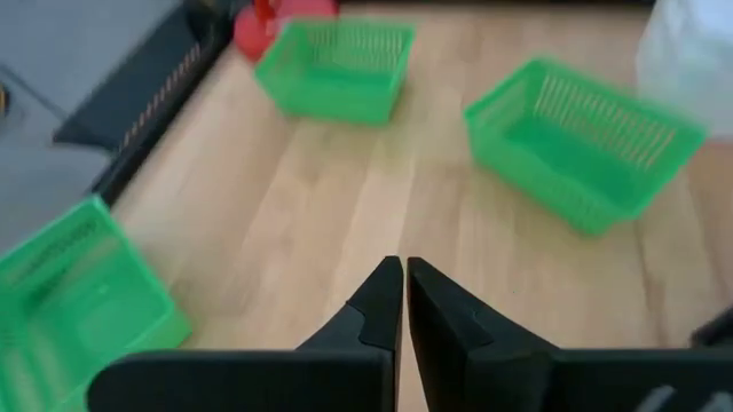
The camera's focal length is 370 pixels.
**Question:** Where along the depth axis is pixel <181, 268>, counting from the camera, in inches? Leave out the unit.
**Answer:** 13.1

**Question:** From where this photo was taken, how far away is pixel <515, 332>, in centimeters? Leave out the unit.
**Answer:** 6.2

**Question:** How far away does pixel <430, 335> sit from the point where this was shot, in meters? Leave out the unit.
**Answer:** 0.077

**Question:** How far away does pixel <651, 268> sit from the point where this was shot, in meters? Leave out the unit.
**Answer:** 0.284

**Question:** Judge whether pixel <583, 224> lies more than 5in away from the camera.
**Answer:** yep

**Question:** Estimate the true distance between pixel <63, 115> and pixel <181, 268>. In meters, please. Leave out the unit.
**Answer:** 2.038

